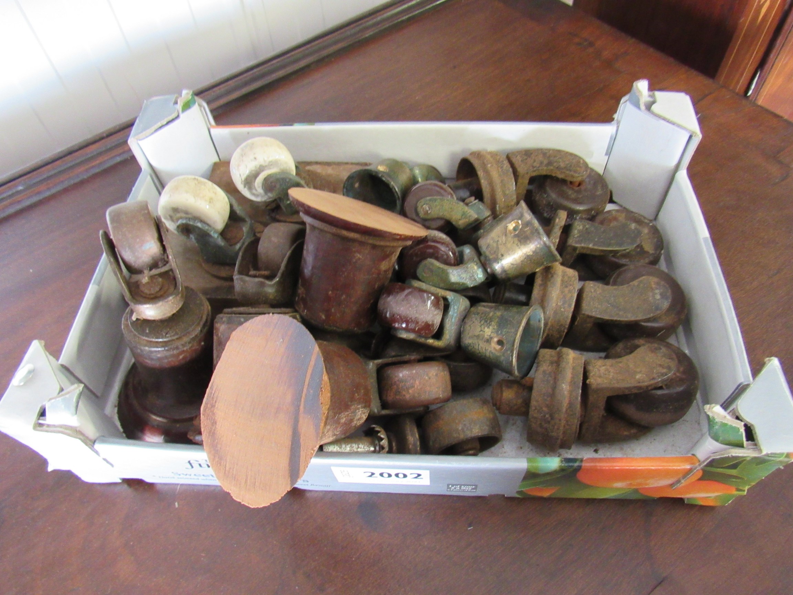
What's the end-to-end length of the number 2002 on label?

At full length, the number 2002 on label measures close to 46 millimeters.

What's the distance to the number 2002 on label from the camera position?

The number 2002 on label lies at roughly 382 millimeters from the camera.

